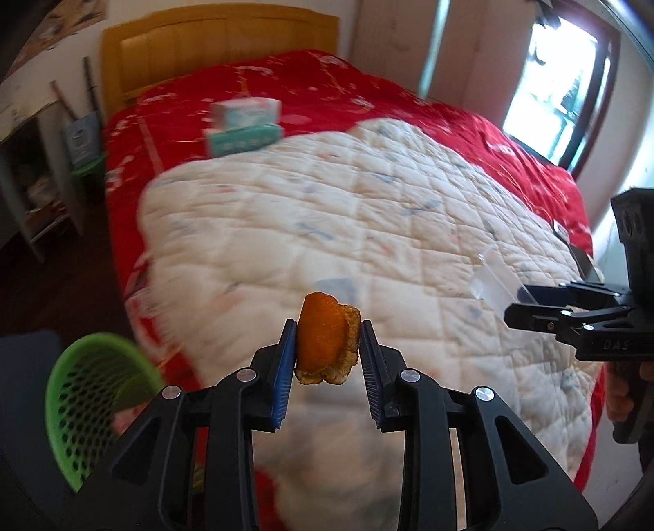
how far away is the red bedspread at pixel column 286, row 82 from the camera in this shot
Give it in cm.
109.1 centimeters

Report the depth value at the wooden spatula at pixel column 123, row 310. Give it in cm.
I can't spot any wooden spatula.

